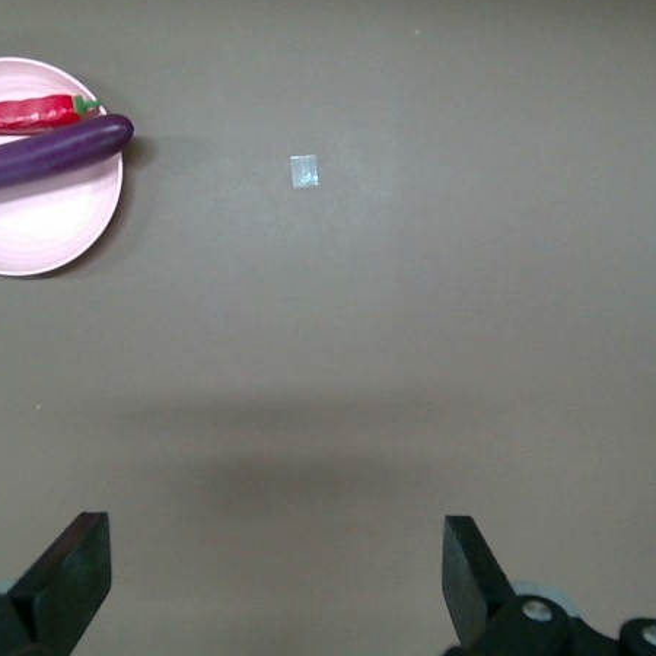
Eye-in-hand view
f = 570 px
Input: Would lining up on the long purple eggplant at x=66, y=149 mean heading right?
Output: No.
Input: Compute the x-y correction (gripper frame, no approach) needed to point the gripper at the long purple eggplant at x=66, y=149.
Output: The gripper should go 20.6 centimetres to the left and 17.5 centimetres up.
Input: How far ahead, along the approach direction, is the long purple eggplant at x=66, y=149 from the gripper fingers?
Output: The long purple eggplant at x=66, y=149 is 34.0 centimetres ahead.
